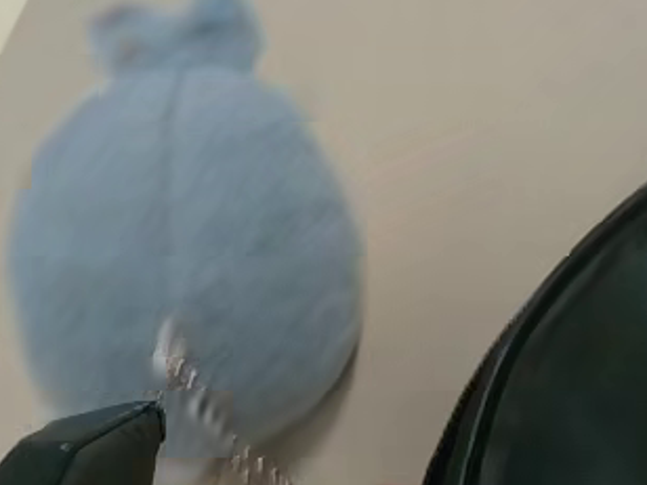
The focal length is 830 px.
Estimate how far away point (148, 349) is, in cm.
16.5
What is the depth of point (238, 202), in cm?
16.9
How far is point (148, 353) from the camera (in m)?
0.165
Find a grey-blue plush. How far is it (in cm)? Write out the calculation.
Position in the image: (183, 200)
Edges: (13, 214), (349, 214)
Size in pixels = 349 - 13 = 336 px
Real size ≈ 7.1 cm
Distance from the camera = focal length * real size / size in pixels = 830 * 7.1 / 336 = 17.5 cm
